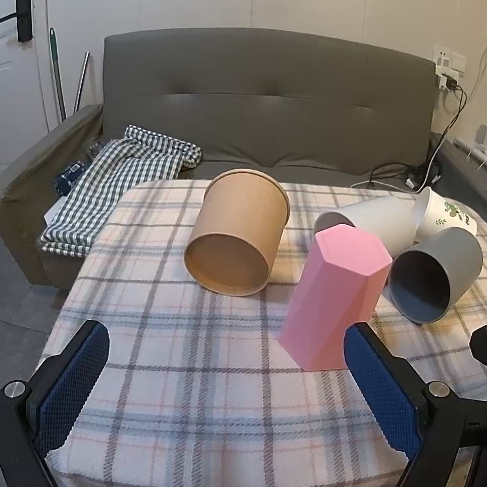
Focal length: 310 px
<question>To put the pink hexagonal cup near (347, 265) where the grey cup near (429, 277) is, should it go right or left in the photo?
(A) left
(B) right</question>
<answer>B</answer>
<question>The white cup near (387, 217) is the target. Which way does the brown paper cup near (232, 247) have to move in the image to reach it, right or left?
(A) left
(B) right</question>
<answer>B</answer>
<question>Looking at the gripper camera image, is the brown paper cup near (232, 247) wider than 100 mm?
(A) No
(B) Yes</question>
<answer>A</answer>
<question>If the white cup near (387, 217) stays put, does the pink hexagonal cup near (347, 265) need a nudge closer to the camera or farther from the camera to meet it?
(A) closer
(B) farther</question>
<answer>B</answer>
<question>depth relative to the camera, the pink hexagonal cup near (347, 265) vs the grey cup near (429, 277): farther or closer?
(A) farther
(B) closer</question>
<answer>B</answer>
